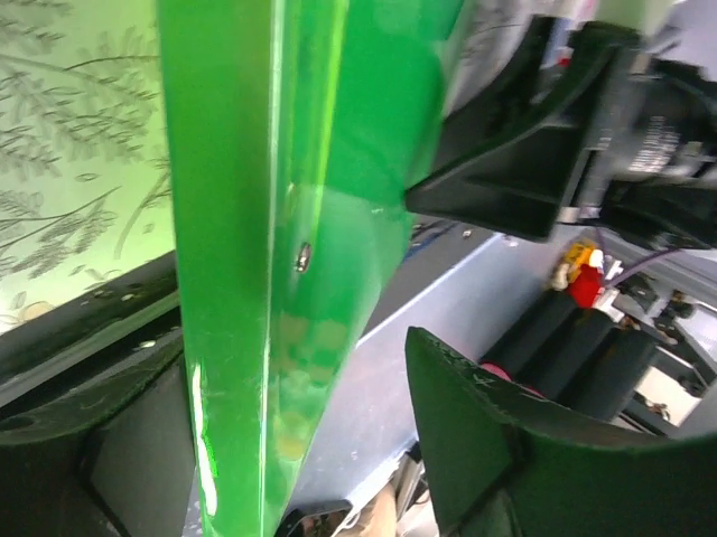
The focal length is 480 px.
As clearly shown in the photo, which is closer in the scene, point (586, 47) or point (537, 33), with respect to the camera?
point (586, 47)

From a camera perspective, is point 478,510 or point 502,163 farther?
point 502,163

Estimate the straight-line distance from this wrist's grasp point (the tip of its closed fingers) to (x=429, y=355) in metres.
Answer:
0.04

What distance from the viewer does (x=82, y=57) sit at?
0.13 m

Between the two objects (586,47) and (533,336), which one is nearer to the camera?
(586,47)

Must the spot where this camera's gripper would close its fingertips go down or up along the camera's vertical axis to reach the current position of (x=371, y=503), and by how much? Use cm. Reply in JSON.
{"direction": "down", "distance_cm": 35.3}

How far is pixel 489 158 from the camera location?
0.26 m

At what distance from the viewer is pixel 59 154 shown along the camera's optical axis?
5.63 inches

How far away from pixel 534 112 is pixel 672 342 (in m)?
1.28

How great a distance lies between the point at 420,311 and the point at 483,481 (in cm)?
36.9

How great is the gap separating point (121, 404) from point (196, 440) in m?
0.04

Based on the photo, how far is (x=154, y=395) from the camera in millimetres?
89

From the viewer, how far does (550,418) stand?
0.08 m

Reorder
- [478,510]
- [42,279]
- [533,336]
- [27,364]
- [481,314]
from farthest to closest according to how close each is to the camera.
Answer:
[533,336], [481,314], [27,364], [42,279], [478,510]

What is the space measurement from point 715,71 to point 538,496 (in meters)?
0.75

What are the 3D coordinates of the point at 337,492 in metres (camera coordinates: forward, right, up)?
(0.573, -0.026, -0.269)

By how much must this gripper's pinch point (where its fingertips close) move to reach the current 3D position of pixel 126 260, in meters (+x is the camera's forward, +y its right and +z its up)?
(0.033, -0.076, 0.024)

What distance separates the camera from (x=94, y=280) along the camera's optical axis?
6.86 inches

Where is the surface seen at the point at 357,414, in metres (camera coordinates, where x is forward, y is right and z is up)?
(0.474, -0.002, -0.144)

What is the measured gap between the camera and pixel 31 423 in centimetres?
6.7

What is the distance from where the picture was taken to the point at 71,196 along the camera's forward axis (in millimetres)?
152

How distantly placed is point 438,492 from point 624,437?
0.06 metres

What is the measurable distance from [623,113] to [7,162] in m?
0.26

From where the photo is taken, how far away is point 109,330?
0.20 metres

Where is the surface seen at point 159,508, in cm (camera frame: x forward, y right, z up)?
(9.3, -4.0, -4.8)

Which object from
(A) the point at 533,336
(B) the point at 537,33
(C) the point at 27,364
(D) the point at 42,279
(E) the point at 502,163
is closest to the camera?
(D) the point at 42,279

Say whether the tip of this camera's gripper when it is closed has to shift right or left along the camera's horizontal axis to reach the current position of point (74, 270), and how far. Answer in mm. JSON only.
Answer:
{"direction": "left", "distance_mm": 88}
